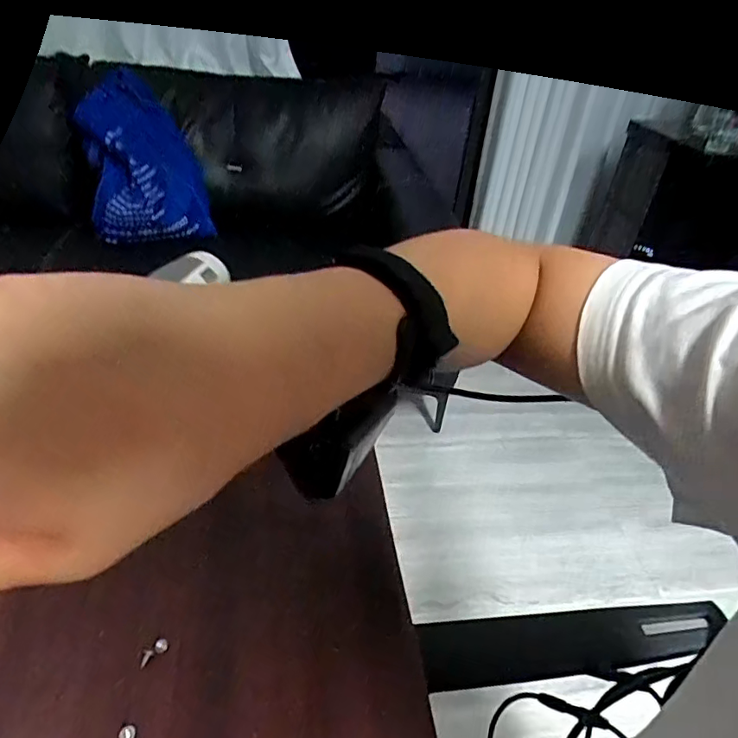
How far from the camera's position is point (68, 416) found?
0.413 ft

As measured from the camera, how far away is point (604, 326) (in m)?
0.28

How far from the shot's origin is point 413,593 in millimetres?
1208

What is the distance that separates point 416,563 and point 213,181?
121.8 centimetres

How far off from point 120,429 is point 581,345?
228mm

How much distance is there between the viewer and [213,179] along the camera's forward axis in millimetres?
1635

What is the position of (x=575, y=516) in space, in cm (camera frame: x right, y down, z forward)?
(52.5, 37.4, 138.2)

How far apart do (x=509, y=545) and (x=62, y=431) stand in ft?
4.40

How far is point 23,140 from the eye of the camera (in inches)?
53.48

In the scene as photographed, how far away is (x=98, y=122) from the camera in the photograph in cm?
127.2

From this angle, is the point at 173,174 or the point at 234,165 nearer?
the point at 173,174

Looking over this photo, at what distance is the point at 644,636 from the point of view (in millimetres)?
462

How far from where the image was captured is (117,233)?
55.29 inches

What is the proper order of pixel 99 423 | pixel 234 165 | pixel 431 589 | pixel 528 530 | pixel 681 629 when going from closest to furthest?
pixel 99 423 → pixel 681 629 → pixel 431 589 → pixel 528 530 → pixel 234 165

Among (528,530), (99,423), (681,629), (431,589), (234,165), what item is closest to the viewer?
(99,423)

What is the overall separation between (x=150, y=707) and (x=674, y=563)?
4.498 feet

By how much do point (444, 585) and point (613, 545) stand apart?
1.466ft

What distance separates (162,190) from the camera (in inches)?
53.78

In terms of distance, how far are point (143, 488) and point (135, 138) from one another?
1387 millimetres

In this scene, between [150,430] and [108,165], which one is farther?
[108,165]

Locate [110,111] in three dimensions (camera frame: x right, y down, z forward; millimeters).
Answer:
(-598, -596, 1259)

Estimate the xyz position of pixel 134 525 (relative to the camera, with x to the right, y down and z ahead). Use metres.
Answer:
(-0.060, 0.040, 0.139)

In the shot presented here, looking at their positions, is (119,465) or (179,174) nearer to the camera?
(119,465)
